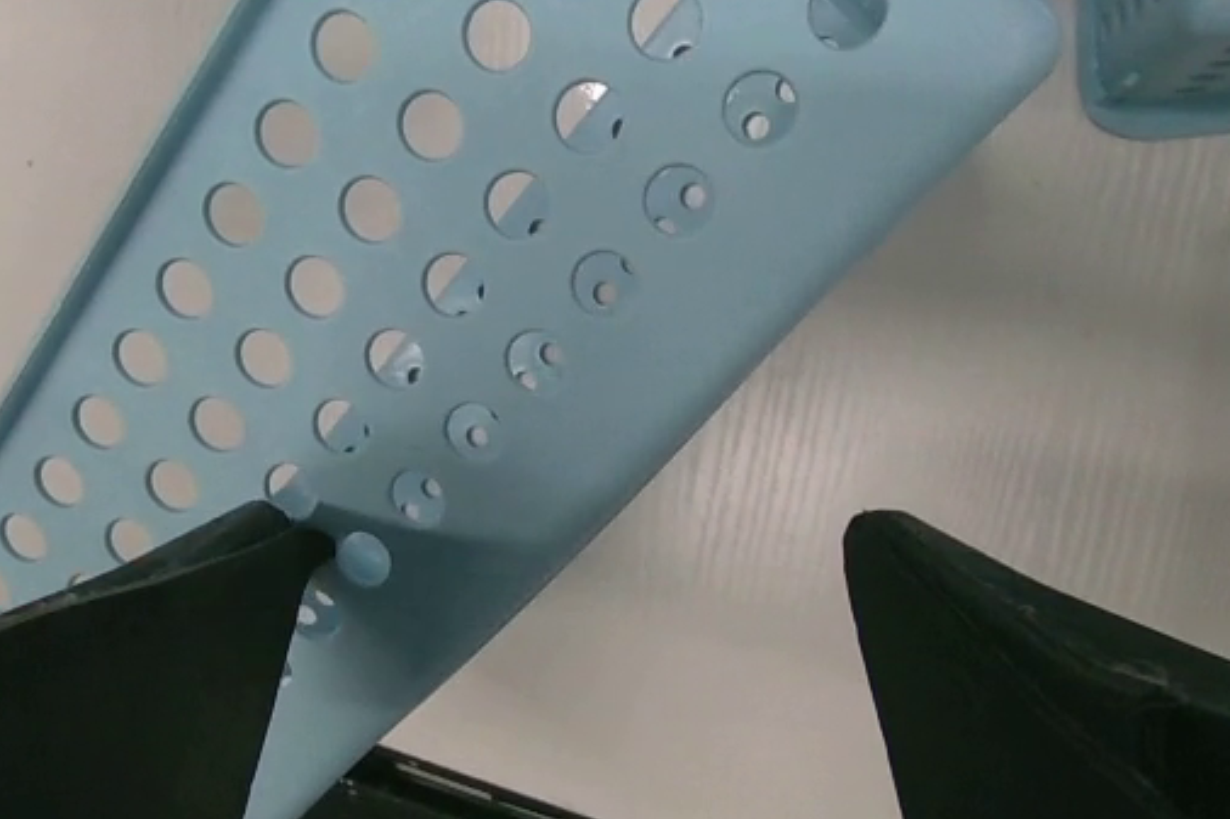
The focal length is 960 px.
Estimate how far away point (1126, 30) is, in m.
0.23
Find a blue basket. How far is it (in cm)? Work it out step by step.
Pixel: (550, 117)
Opposite edges: (196, 80), (625, 501)
Size in pixels = √((625 − 196)² + (501 − 80)²) = 601 px
Physical size ≈ 8.3 cm
Depth = focal length × physical size ÷ size in pixels = 960 × 8.3 ÷ 601 = 13.3 cm
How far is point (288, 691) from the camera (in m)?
0.15
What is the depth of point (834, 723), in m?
0.33
